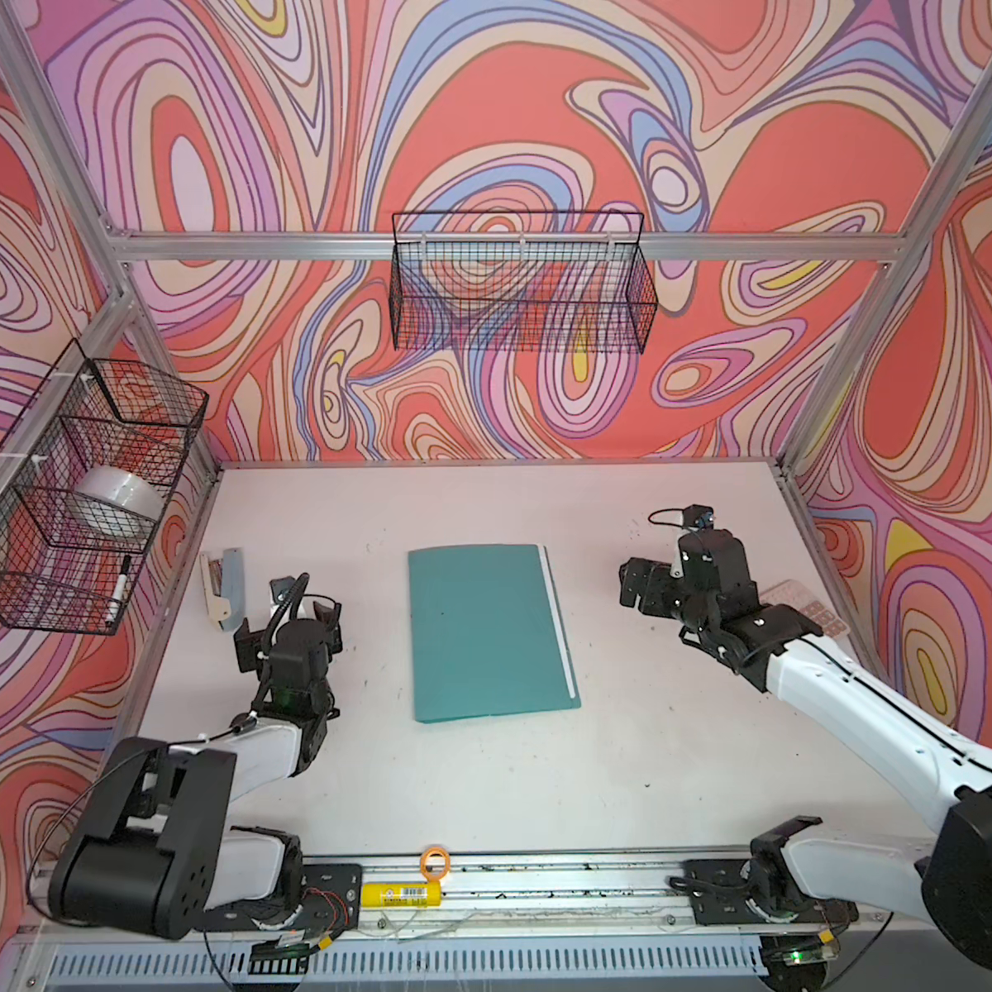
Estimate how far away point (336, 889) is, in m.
0.742
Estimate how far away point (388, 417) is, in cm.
119.3
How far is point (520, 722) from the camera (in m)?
0.889
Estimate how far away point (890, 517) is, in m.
0.979
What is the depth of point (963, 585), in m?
0.828
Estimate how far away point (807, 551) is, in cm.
110.6
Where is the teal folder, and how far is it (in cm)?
(491, 635), 97.9 cm
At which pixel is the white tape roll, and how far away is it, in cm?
(132, 491), 77.2 cm
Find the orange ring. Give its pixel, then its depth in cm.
(431, 851), 77.4 cm
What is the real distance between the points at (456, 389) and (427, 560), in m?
0.331
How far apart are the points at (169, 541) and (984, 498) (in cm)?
127.4
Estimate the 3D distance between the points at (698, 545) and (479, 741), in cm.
43.7
